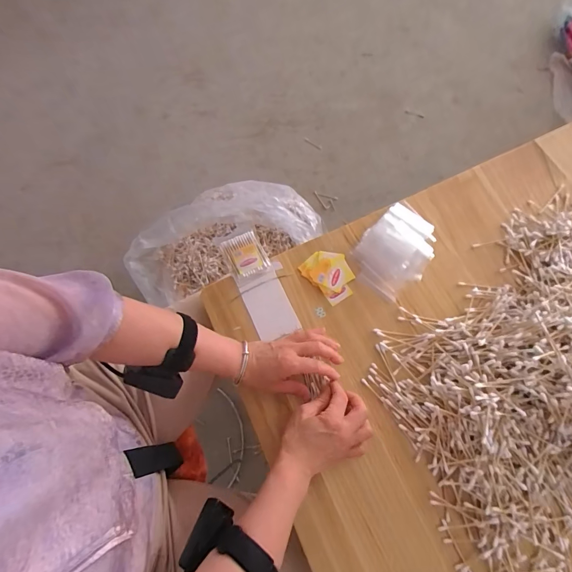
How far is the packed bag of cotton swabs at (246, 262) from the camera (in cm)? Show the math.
Opposite edges: (236, 234), (258, 283)
True span ≈ 8.2 cm
Apparent span = √((258 − 236)² + (283 − 234)²) = 54 px
Focal length ≈ 350 px
Distance = focal length × true span ÷ apparent span = 350 × 8.2 ÷ 54 = 53.1 cm
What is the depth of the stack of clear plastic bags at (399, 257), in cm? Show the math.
Opposite edges: (421, 216), (367, 285)
True span ≈ 13.0 cm
Apparent span = √((421 − 367)² + (285 − 216)²) = 88 px
Distance = focal length × true span ÷ apparent span = 350 × 13.0 ÷ 88 = 51.7 cm
